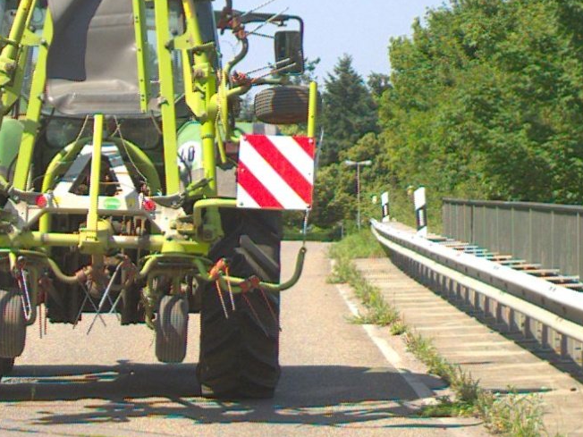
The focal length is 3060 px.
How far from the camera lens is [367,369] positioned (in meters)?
22.5

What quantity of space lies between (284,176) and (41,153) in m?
1.55

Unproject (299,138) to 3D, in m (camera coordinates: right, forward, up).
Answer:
(0.05, 18.86, 0.49)

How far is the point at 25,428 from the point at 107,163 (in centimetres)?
164

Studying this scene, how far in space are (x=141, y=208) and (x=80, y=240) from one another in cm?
40

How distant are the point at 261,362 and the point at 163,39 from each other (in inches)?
112

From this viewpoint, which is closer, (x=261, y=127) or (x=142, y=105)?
(x=142, y=105)

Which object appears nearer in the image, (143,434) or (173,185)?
(143,434)

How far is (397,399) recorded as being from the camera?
1983 cm

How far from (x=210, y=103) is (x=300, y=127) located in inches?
58.2

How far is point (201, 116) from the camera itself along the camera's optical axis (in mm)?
17531

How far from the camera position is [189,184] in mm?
17347

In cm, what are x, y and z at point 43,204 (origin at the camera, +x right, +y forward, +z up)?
(-141, 1737, 8)

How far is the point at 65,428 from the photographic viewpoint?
17497 millimetres

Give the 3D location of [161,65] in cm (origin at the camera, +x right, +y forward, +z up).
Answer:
(-71, 1673, 83)

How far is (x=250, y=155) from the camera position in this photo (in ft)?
60.6

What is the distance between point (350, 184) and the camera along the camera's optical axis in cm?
1663

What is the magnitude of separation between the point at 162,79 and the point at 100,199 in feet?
3.55

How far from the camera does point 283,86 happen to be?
696 inches

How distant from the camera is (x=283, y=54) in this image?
1731 centimetres
